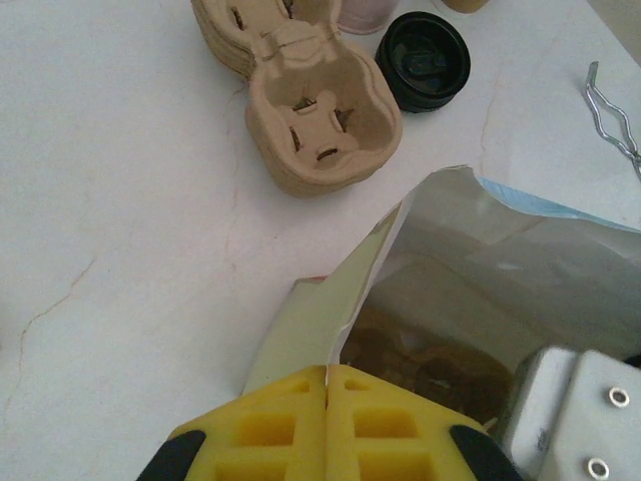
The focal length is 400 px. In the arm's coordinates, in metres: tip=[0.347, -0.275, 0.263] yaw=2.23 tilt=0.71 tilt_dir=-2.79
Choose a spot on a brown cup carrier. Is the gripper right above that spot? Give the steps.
Brown cup carrier: at (324, 115)
Spot straight below the gripper: (253, 346)
Offset right in the image ≈ 0.051 m
Offset up in the image ≈ 0.190 m
Image right, in the arm's axes = (cos(yaw), sin(yaw)) = (cos(2.23), sin(2.23)) = (-0.612, 0.790)
Image up, in the arm's axes = (-sin(yaw), cos(yaw)) = (-0.790, -0.612)
Move = offset right × image right + offset up × image up = 0.051 × (-0.612, 0.790) + 0.190 × (-0.790, -0.612) = (-0.181, -0.076) m
Target = tip + move = (0.347, -0.275) + (-0.181, -0.076) = (0.166, -0.351) m
Length of the move = √((-0.181)² + (-0.076)²) = 0.196 m
Lined up (within 0.02 m)? 0.196 ≥ 0.02, so no
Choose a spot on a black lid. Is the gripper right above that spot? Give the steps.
Black lid: at (424, 62)
Spot straight below the gripper: (253, 346)
Offset right in the image ≈ 0.156 m
Offset up in the image ≈ 0.267 m
Image right, in the arm's axes = (cos(yaw), sin(yaw)) = (cos(2.23), sin(2.23)) = (-0.612, 0.790)
Image up, in the arm's axes = (-sin(yaw), cos(yaw)) = (-0.790, -0.612)
Move = offset right × image right + offset up × image up = 0.156 × (-0.612, 0.790) + 0.267 × (-0.790, -0.612) = (-0.306, -0.040) m
Target = tip + move = (0.347, -0.275) + (-0.306, -0.040) = (0.041, -0.315) m
Length of the move = √((-0.306)² + (-0.040)²) = 0.309 m
Lined up (within 0.02 m)? 0.309 ≥ 0.02, so no
